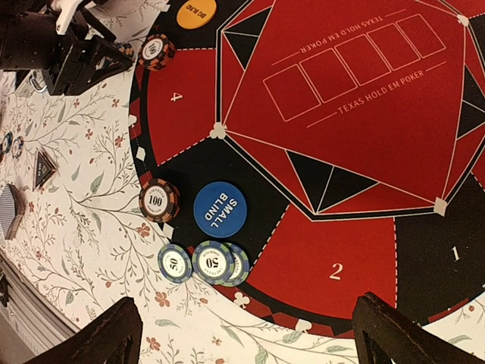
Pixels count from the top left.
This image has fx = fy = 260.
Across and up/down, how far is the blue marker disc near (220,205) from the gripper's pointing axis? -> left: 0.8 in, then down: 1.0 in
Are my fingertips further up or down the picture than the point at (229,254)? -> down
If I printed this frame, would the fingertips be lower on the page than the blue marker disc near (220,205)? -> yes
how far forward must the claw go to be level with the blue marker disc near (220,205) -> 5.0 in
